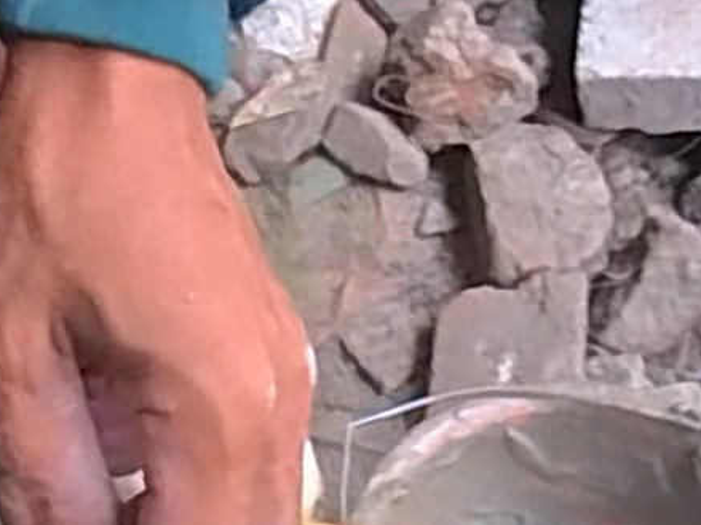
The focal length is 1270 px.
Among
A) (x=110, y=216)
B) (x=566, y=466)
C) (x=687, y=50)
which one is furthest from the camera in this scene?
(x=687, y=50)

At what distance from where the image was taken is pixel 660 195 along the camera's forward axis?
977 mm

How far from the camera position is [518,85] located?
0.95 metres

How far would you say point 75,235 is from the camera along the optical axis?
26.9 centimetres

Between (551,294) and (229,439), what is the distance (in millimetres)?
622

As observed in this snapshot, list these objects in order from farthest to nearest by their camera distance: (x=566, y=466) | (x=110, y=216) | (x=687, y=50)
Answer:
(x=687, y=50) → (x=566, y=466) → (x=110, y=216)

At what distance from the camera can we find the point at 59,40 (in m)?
0.28

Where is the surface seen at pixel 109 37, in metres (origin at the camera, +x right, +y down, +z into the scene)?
(-0.051, -0.048, 0.285)

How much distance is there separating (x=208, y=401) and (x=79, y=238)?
1.68 inches

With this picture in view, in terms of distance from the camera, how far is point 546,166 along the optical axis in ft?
3.08

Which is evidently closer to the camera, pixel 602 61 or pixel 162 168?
pixel 162 168

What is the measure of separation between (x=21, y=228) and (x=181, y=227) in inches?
1.30

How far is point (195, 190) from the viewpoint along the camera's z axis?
28.9cm

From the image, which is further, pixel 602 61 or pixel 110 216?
pixel 602 61

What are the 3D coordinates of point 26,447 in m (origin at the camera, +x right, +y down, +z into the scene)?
(-0.069, 0.040, 0.273)

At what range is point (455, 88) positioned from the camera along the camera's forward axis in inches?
36.94

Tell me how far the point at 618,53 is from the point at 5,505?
0.72 meters

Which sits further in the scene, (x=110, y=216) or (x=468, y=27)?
(x=468, y=27)

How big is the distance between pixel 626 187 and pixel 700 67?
121mm

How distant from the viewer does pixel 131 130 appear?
0.28 metres

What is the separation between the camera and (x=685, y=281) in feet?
2.87

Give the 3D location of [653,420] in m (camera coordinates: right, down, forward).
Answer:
(0.165, 0.086, 0.678)

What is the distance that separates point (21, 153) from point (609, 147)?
776 millimetres
